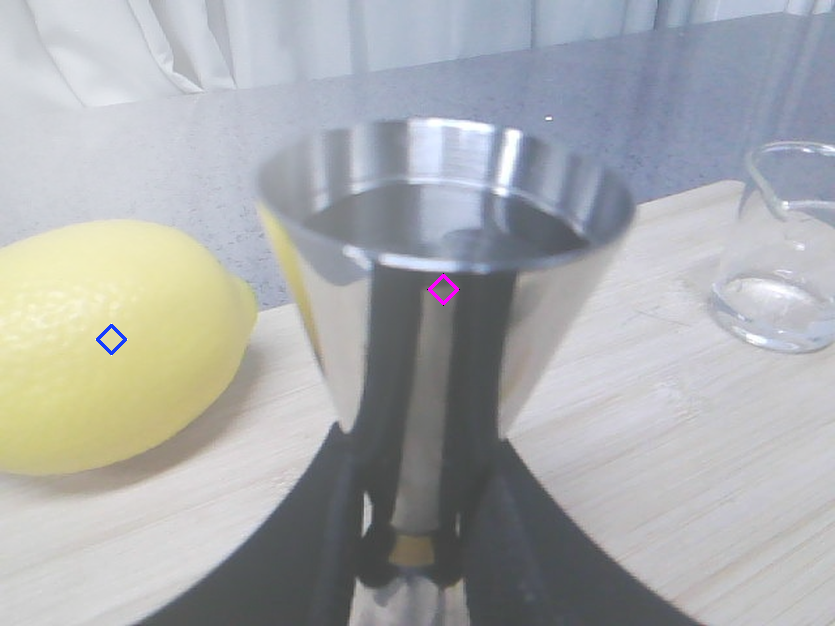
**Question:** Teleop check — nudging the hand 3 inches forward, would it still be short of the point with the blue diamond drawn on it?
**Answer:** no

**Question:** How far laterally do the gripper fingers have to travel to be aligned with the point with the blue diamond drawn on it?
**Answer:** 2.9 inches left

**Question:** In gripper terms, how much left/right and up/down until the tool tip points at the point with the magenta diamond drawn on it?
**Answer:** 0.1 inches right; 2.0 inches up

